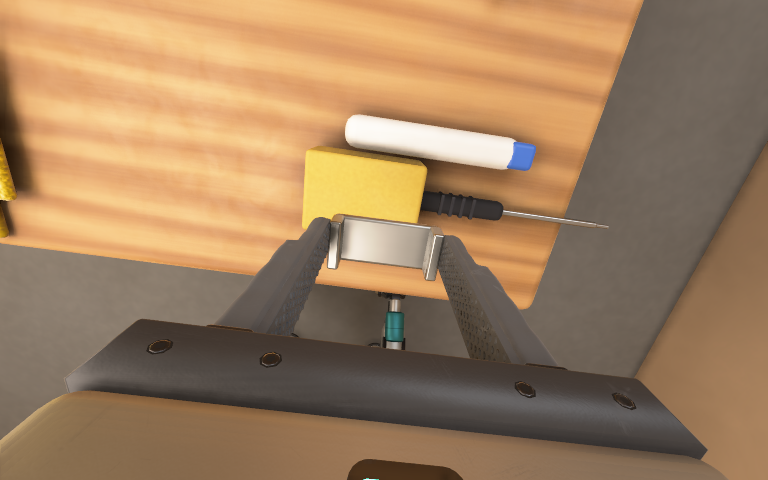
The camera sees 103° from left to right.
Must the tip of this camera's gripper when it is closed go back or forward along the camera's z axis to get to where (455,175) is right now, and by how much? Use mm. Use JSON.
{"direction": "forward", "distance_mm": 177}

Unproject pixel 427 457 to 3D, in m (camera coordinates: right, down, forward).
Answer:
(0.007, 0.037, 0.052)

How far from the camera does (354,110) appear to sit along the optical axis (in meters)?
0.359

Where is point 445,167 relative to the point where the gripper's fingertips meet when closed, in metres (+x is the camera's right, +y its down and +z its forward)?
(0.075, -0.092, 0.174)

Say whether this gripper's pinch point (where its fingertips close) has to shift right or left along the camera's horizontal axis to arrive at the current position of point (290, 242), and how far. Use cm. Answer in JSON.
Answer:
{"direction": "left", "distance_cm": 4.8}

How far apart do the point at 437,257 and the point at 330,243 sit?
0.236 ft

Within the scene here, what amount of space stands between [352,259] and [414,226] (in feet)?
0.168

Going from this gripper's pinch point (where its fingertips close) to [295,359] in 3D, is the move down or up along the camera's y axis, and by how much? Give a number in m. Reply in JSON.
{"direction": "down", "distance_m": 0.025}

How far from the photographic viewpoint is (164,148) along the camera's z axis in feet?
1.227

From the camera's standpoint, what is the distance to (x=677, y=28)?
939mm

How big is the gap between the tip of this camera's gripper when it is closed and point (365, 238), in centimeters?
1.8

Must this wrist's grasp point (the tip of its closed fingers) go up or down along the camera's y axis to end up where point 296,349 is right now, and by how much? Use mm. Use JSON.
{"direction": "down", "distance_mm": 24}

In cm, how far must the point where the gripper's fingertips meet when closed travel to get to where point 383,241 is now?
1.1

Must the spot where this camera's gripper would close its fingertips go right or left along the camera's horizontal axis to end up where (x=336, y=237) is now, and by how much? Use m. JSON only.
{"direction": "left", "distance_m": 0.032}

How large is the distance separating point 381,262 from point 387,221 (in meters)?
0.031

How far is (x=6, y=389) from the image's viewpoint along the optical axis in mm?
1461

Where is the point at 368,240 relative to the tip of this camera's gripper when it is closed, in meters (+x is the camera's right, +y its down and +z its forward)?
(-0.012, -0.002, 0.011)

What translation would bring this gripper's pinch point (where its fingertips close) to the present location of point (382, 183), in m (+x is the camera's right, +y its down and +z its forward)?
(-0.003, -0.063, 0.121)

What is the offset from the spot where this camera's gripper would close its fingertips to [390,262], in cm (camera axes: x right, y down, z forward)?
(0.4, 1.4, 1.7)

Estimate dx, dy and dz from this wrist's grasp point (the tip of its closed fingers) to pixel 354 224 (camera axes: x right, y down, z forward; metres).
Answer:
(-0.022, -0.013, 0.006)
